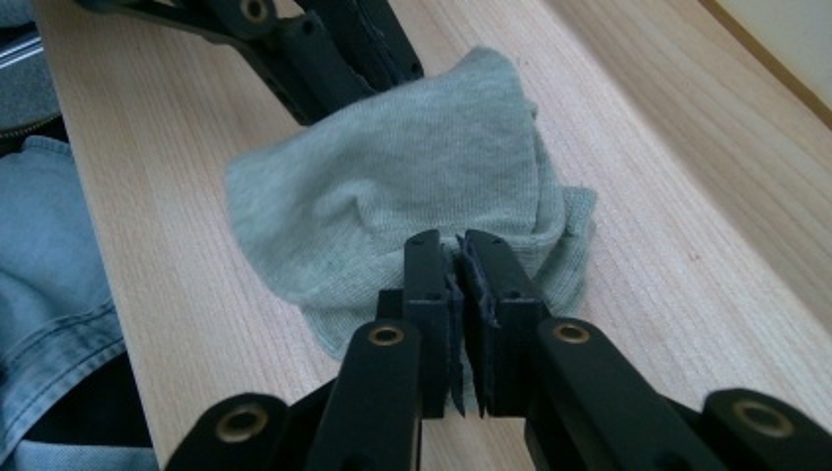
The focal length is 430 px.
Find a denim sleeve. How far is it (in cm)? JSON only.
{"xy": [50, 244], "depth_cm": 21.3}
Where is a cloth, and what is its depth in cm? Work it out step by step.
Pixel: (393, 185)
Endpoints: (277, 293), (553, 166)
Size in the image = sqrt((553 - 277)**2 + (293 - 166)**2) = 304 px
True size ~ 7.0 cm
Distance = focal length * true size / size in the image = 430 * 7.0 / 304 = 9.9 cm
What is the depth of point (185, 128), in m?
0.149
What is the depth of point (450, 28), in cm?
15.1
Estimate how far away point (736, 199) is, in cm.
12.4
